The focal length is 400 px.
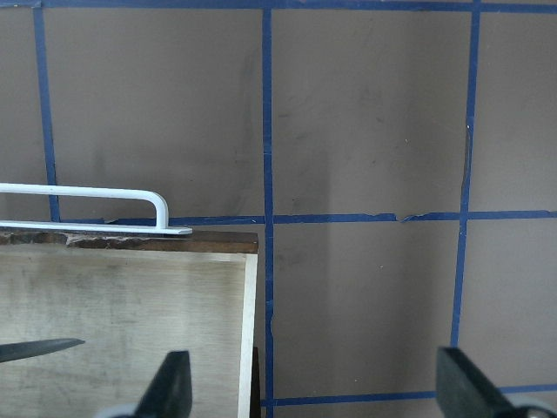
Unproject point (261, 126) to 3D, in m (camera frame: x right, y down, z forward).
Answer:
(-0.025, -0.090, 0.455)

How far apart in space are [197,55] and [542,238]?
47.0 cm

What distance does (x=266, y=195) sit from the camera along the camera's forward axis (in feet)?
1.536

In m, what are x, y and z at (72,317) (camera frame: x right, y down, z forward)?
(-0.184, 0.097, 0.350)

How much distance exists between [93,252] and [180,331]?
0.103 metres

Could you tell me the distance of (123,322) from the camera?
1.157 feet

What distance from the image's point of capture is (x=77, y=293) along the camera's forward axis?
13.75 inches

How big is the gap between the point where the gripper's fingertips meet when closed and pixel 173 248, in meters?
0.162

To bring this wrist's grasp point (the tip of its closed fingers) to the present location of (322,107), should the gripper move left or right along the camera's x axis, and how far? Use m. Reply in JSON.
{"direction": "right", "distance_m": 0.033}

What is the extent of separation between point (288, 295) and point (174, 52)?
30.7 centimetres

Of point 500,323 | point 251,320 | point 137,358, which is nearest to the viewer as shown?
point 251,320

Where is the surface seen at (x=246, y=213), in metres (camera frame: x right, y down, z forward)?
(-0.043, 0.008, 0.470)

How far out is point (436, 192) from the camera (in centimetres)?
48.2

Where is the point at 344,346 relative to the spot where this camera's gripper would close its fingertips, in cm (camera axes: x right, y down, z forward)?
(6.5, 11.6, 34.6)

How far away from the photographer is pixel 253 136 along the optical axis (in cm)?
45.6

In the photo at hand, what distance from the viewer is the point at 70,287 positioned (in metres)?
0.349

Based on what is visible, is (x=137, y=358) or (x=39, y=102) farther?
(x=39, y=102)

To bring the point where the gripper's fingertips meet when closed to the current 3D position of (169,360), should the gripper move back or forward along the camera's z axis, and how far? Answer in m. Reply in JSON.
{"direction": "back", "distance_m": 0.024}

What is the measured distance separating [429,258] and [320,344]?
17.2 cm

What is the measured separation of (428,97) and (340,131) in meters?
0.109

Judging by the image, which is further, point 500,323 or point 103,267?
point 500,323

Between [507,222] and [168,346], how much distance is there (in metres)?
0.416

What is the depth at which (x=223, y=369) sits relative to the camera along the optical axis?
36.7cm

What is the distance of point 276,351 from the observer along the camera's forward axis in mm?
501

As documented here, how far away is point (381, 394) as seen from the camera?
20.50 inches

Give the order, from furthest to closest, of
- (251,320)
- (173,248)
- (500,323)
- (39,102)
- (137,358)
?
(500,323) → (39,102) → (137,358) → (251,320) → (173,248)
